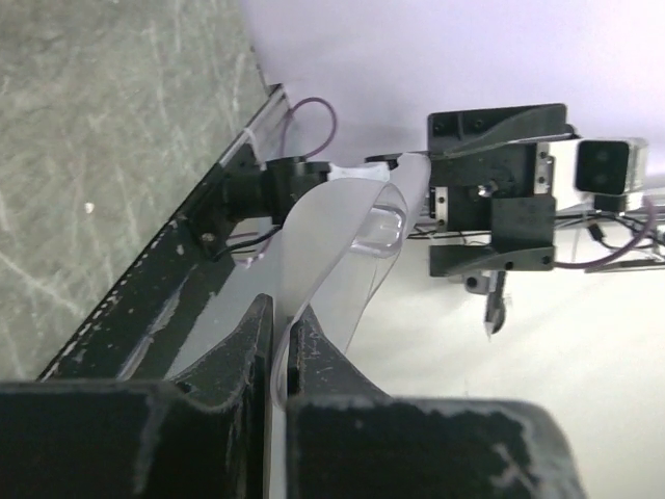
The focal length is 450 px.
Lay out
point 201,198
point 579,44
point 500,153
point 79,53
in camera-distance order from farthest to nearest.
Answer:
point 579,44
point 201,198
point 79,53
point 500,153

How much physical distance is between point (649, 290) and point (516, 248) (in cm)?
93.5

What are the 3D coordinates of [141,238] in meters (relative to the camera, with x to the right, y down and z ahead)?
(-0.201, -0.011, 0.460)

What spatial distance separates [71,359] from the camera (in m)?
0.371

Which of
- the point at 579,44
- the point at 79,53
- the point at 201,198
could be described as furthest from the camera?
the point at 579,44

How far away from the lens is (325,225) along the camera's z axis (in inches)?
5.99

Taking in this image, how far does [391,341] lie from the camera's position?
57.46 inches

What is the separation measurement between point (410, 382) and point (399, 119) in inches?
41.61

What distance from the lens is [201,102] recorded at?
1.875 feet

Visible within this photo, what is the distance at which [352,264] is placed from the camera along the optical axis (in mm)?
190

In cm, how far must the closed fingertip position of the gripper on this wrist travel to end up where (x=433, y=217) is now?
26.7

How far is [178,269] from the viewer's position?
20.05 inches

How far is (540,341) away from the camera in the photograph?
1.281m

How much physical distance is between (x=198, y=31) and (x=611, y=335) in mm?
1202

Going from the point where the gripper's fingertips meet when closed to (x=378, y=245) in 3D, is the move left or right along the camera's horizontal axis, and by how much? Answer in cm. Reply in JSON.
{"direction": "right", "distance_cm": 3.6}

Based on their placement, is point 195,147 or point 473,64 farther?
point 473,64

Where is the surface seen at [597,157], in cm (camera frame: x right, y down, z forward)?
(20.2, -7.0, 35.3)

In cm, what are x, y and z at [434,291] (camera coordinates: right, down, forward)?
(28.3, 11.7, 126.8)

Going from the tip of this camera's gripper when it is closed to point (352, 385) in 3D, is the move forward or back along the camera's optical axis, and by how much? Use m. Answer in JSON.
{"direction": "back", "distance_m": 0.070}

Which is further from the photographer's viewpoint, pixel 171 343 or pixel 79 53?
pixel 171 343

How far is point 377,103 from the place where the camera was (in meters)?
0.785

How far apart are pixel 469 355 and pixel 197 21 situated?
1.194 m

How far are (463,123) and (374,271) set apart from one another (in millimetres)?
201

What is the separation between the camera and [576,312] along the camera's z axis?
1.175m

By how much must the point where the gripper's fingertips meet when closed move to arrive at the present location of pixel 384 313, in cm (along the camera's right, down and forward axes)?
(17.4, 17.7, 123.4)

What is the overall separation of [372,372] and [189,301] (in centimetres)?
118.7
